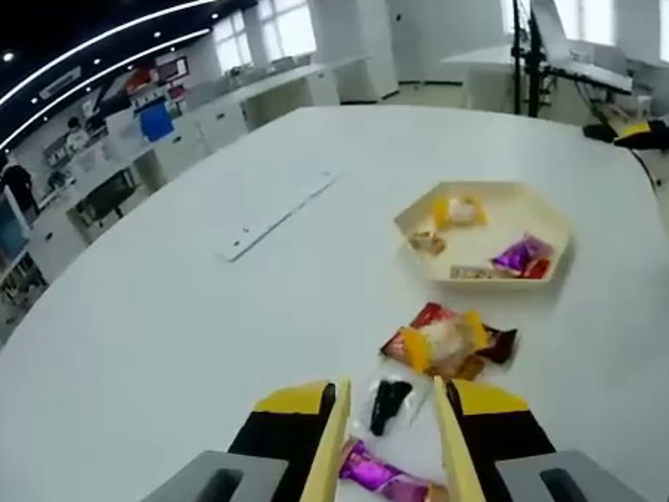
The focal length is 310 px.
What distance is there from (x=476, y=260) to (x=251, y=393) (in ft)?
0.915

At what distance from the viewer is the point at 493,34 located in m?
3.158

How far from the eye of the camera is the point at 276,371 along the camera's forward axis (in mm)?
290

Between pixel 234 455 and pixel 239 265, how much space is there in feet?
1.298

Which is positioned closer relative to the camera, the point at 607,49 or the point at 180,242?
the point at 180,242

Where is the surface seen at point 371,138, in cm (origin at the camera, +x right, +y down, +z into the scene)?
(8.4, -27.5, 72.3)

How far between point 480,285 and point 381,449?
0.581 ft

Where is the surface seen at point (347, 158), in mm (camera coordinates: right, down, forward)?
(25, -197, 650)

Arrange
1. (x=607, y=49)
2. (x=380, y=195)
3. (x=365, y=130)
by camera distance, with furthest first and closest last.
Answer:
(x=607, y=49) → (x=365, y=130) → (x=380, y=195)

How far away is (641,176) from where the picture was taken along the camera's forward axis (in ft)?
1.198

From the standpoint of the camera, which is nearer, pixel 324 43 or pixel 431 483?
pixel 431 483

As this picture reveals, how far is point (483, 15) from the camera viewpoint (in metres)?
3.054

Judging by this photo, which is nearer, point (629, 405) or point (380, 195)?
point (629, 405)

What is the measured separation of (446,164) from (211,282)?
0.444 meters

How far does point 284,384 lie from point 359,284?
142 millimetres

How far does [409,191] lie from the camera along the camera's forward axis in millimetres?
484

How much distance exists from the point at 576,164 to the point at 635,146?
0.920ft

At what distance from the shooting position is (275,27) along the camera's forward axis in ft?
15.380

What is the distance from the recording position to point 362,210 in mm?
472

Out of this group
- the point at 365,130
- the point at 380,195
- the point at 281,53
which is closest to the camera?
the point at 380,195

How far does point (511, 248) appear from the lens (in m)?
0.294

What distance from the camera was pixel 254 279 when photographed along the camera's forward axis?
1.344ft

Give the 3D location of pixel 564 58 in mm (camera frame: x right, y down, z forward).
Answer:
(703, -633, 650)
